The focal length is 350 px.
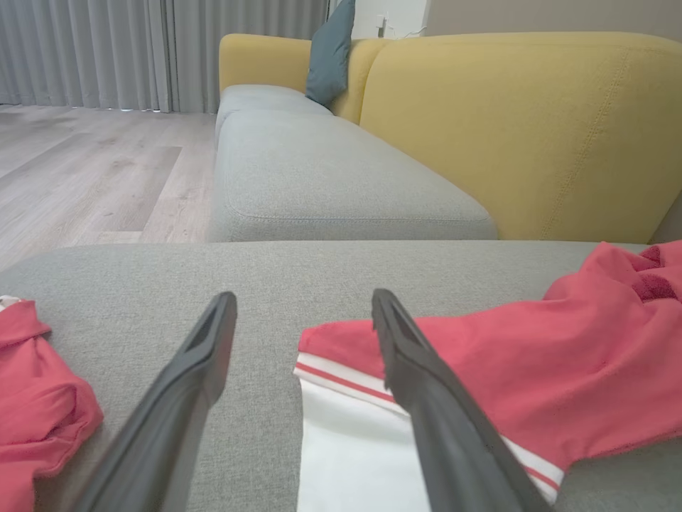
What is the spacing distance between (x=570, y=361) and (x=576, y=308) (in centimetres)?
4.4

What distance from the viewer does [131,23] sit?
2853mm

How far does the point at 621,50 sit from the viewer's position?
0.61 metres

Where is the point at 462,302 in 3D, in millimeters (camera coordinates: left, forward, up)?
(-116, 346, -45)

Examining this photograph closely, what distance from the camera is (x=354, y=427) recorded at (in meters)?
0.21

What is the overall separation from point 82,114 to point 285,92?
6.471 ft

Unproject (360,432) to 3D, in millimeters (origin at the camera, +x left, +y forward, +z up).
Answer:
(-12, 206, -106)

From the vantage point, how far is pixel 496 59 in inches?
32.94

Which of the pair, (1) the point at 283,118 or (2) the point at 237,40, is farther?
(2) the point at 237,40

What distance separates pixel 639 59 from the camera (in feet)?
1.95

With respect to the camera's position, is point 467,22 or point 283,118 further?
point 467,22

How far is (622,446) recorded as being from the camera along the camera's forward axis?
0.21 metres

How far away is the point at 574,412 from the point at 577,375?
2.4 cm

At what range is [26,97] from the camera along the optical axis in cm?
285.0

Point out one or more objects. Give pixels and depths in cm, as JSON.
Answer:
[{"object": "yellow sofa", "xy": [543, 128], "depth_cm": 69.6}, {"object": "teal cushion", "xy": [330, 50], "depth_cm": 175.3}]

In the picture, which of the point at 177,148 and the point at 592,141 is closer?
the point at 592,141

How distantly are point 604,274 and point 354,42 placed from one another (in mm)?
1862

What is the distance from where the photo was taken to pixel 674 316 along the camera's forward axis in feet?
0.84
